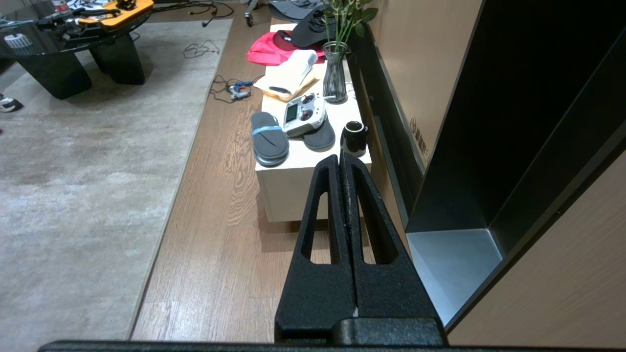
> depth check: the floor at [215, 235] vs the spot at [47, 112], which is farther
the spot at [47, 112]
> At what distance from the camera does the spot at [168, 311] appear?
3.7 ft
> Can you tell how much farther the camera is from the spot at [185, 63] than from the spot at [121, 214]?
3.0 ft
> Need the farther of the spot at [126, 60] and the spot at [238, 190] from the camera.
the spot at [126, 60]
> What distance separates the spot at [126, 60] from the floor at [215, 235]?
4.8 ft
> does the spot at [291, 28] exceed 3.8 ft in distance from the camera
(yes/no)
yes
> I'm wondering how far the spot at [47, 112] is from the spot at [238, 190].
4.9 ft
